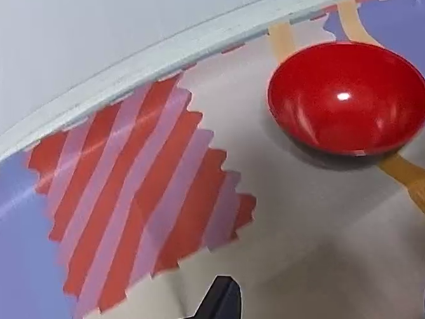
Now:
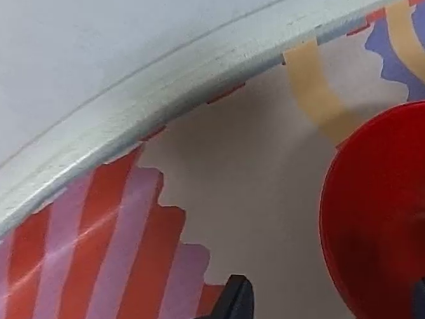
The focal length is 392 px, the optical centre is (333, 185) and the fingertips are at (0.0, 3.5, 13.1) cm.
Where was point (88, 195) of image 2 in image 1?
[145, 98]
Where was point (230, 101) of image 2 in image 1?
[235, 53]
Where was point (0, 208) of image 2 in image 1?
[89, 100]
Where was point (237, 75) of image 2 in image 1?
[240, 39]
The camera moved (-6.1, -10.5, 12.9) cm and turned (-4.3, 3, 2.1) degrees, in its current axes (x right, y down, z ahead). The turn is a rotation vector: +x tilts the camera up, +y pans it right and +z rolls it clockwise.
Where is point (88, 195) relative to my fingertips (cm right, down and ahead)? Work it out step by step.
In image 1: (145, 98)
Lens distortion: too large to triangulate
Estimated depth ≈ 19.0 cm
Right of the camera ≈ -13.8 cm
Down from the camera ≈ 0.6 cm
Offset = (right, down, depth) - fingertips = (-13.8, 0.6, 19.0) - (0.0, 3.5, 13.1) = (-13.8, -2.9, 5.9) cm
Would the fingertips close on that exact spot? no
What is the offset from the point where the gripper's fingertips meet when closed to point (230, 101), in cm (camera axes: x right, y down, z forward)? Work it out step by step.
In image 1: (235, 53)
Lens distortion: too large to triangulate
Estimated depth ≈ 22.2 cm
Right of the camera ≈ -6.1 cm
Down from the camera ≈ -5.0 cm
Offset = (right, down, depth) - fingertips = (-6.1, -5.0, 22.2) - (0.0, 3.5, 13.1) = (-6.1, -8.5, 9.1) cm
Would the fingertips close on that exact spot? no
